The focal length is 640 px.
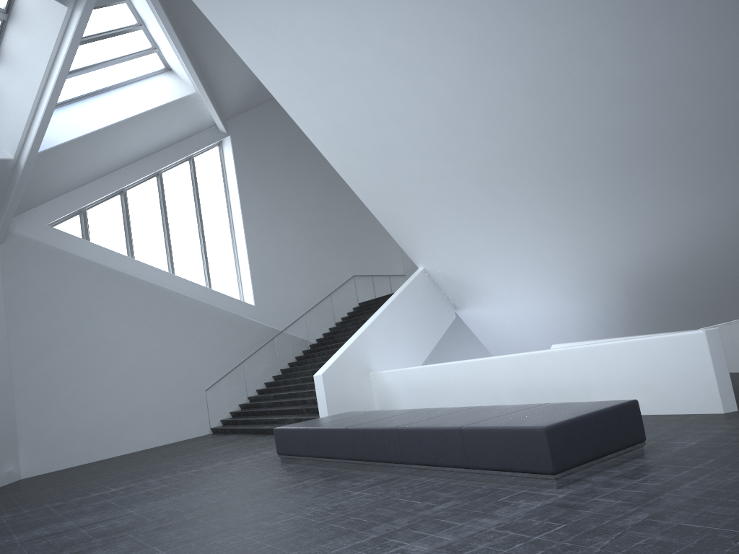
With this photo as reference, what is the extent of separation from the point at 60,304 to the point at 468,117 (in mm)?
11302

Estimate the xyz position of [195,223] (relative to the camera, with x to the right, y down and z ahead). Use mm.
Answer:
(-5607, -1706, 20588)

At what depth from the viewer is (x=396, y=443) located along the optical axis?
773cm

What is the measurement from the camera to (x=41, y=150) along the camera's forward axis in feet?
48.4

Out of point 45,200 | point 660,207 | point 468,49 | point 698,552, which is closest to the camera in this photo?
point 698,552

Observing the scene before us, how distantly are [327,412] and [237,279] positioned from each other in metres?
9.29

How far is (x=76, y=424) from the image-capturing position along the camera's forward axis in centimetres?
1586

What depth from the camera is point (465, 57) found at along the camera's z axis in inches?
391

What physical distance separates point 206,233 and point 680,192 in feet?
48.8

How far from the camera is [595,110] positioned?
31.0 feet

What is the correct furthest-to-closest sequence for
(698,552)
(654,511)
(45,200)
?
(45,200) → (654,511) → (698,552)

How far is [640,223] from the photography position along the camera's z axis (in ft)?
36.9

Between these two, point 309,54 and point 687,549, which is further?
point 309,54

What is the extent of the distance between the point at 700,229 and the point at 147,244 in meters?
14.8

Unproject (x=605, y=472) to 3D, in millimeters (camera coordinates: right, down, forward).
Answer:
(2272, 1882, 6171)

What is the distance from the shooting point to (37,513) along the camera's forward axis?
9408mm

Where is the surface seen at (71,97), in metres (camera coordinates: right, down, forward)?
(-7.46, -4.50, 16.00)

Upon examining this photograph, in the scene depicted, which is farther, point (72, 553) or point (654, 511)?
point (72, 553)

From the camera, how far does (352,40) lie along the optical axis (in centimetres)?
1106

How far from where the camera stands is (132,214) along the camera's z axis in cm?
1894

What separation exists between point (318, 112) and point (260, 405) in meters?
8.84

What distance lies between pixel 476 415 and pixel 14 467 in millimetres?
11880

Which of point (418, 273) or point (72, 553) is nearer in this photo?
point (72, 553)
